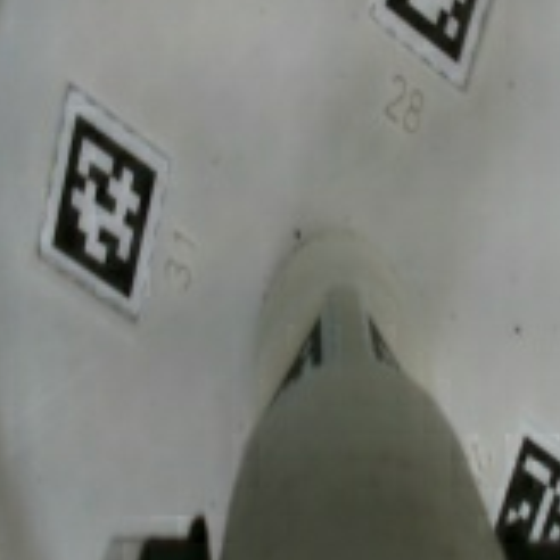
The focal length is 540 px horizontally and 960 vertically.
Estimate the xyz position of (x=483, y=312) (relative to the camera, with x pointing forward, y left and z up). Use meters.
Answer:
(0.139, -0.054, -0.005)

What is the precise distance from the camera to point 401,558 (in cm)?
5.9

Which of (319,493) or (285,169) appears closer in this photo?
(319,493)

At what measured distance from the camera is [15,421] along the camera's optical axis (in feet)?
0.481

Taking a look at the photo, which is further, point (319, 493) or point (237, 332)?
point (237, 332)

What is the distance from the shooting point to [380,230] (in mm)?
137

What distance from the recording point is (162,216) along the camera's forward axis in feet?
0.453

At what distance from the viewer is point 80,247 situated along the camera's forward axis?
140 mm

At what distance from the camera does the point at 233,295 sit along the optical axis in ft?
0.461

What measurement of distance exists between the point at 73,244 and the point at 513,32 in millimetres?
113

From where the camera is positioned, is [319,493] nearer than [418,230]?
Yes

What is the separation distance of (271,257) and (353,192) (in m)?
0.023

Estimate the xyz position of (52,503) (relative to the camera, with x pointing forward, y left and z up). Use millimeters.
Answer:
(150, 61, -34)

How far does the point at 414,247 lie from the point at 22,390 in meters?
0.104

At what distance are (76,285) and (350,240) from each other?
7.0 cm

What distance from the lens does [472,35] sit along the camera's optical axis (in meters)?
0.129

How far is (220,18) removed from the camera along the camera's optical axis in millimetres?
131

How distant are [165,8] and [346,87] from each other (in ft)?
0.146

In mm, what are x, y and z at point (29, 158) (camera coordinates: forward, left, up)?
(137, 61, 17)

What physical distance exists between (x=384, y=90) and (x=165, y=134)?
5.4cm

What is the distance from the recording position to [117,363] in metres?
0.144
